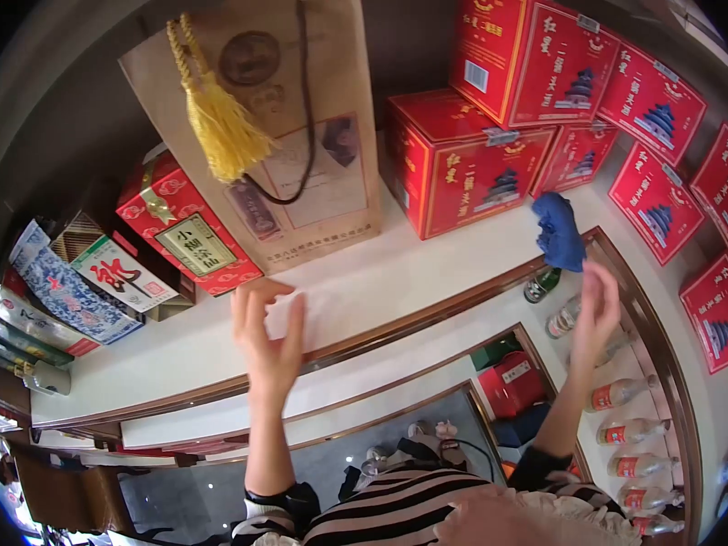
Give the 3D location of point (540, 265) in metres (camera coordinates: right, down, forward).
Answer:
(0.233, -0.010, 0.316)

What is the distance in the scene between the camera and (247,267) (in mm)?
318

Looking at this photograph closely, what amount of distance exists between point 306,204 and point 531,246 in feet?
0.959

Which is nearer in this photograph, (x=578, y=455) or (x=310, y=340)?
(x=310, y=340)

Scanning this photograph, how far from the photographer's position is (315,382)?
2.394 feet

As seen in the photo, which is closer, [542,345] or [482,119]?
[482,119]

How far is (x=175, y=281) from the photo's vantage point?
30.3cm

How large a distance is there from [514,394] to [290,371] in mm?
936

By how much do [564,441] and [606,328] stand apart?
161mm

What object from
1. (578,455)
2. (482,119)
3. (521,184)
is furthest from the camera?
(578,455)

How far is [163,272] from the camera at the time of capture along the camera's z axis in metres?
0.284

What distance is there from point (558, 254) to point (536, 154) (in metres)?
0.131

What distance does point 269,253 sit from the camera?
31.4 cm

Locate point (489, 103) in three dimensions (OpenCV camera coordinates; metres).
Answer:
(0.127, -0.173, 0.225)

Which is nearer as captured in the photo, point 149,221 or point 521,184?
point 149,221

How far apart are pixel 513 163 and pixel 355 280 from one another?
238 millimetres

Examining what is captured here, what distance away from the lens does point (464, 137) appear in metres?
0.224

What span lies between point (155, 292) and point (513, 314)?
78.6 centimetres

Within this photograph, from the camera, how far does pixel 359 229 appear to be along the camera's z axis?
328mm

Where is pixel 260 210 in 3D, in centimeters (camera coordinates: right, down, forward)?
(-9.9, -6.0, 25.0)

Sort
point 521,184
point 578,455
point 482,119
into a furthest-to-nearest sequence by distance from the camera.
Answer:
point 578,455 > point 521,184 > point 482,119

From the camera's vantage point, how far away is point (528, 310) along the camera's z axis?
67.9 cm

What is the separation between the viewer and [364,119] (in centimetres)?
20.8
